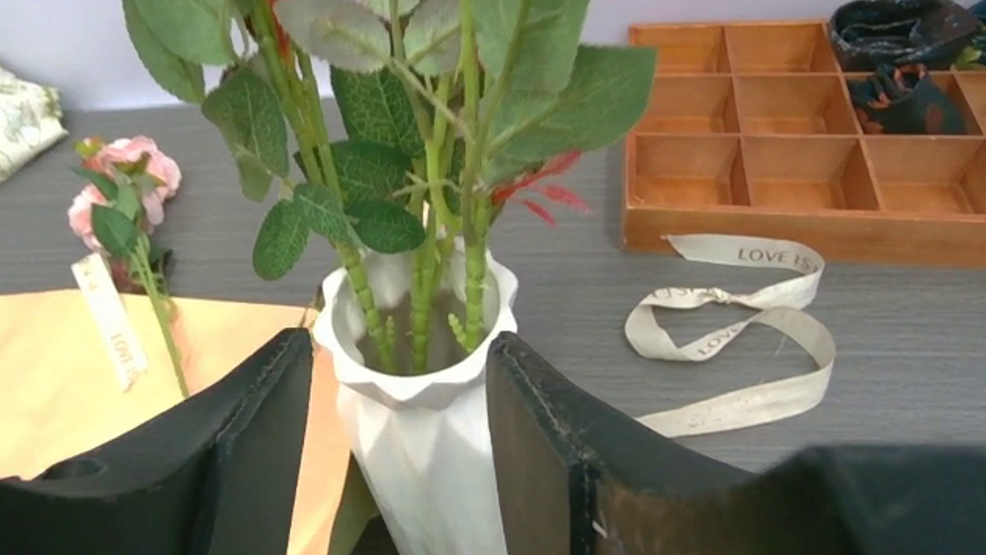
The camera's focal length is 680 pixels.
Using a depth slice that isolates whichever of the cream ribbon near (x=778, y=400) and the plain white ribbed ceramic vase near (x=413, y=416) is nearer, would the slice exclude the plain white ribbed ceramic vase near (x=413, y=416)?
no

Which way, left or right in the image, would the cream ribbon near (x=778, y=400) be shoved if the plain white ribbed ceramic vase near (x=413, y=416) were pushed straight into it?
right

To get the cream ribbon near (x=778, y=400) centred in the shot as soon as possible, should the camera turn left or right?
right

